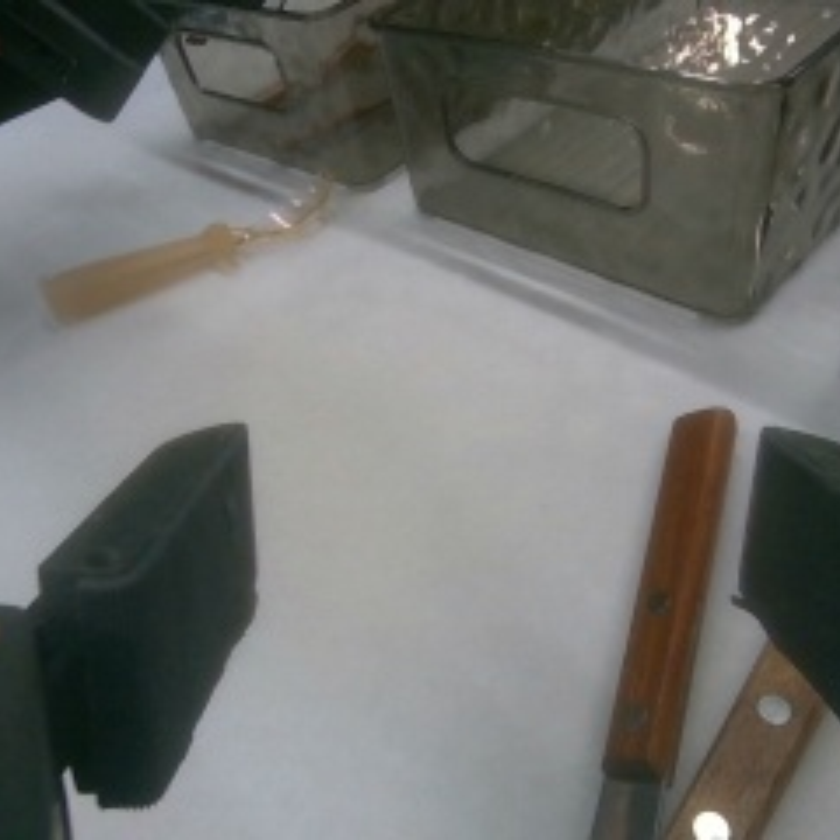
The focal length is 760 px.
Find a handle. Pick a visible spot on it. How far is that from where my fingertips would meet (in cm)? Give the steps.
Where the fingertips would meet: at (489, 464), depth: about 11.2 cm
Handle: at (645, 733), depth: about 14.5 cm
Ahead = object depth - fingertip depth = 14.5 - 11.2 = 3.3 cm
Right of the fingertips: about 3.2 cm
Down from the fingertips: about 5.3 cm
Total distance = sqrt(ahead^2 + right^2 + down^2) = sqrt(3.3^2 + 3.2^2 + 5.3^2) = 7.0 cm
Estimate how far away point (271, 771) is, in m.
0.17
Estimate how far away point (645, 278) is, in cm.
24.9
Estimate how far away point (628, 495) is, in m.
0.20
